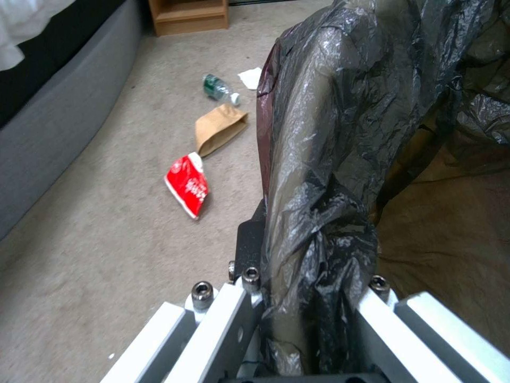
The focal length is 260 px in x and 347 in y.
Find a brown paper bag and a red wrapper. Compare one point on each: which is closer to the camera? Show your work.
Brown paper bag: at (218, 127), depth ≈ 76.5 cm
Red wrapper: at (187, 183), depth ≈ 66.9 cm
Comparison: 66.9 < 76.5
Closer to the camera: red wrapper
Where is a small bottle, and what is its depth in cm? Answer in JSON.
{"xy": [218, 88], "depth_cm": 93.9}
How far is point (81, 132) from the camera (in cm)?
78.4
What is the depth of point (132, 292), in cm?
55.9
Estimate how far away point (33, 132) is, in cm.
64.6
